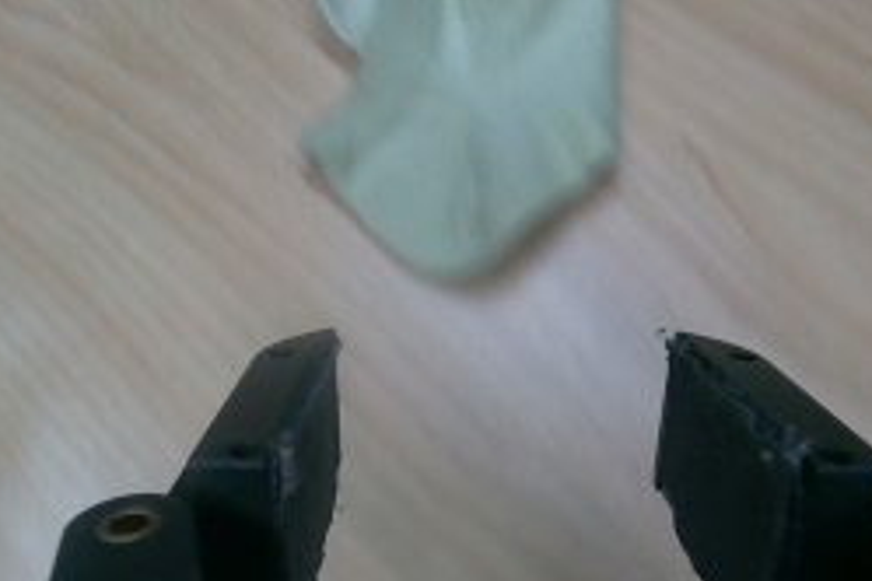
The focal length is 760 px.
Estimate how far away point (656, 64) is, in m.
0.220
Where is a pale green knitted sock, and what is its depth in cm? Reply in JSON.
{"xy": [467, 141], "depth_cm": 20.4}
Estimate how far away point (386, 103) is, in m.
0.209
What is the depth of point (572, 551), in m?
0.171
